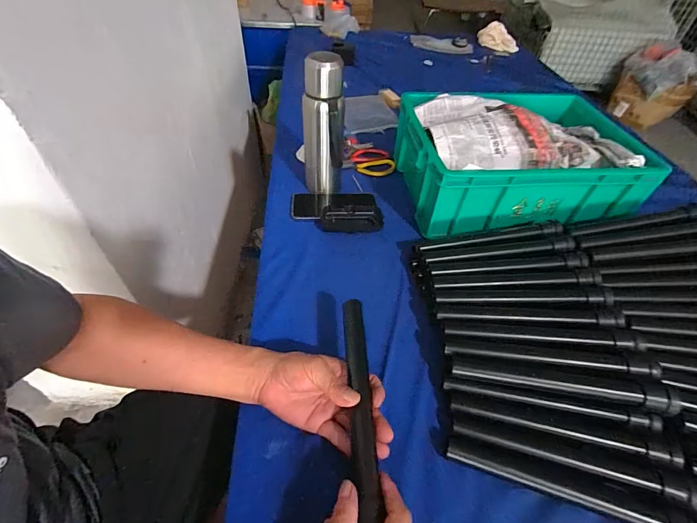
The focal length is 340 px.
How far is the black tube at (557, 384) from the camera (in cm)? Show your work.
Edge pixels: (451, 360), (681, 401)
Physical size ≈ 27.9 cm
Size in the image = sqrt((681 - 451)^2 + (401 - 360)^2) = 234 px
Distance = focal length * physical size / size in the image = 340 * 27.9 / 234 = 40.5 cm
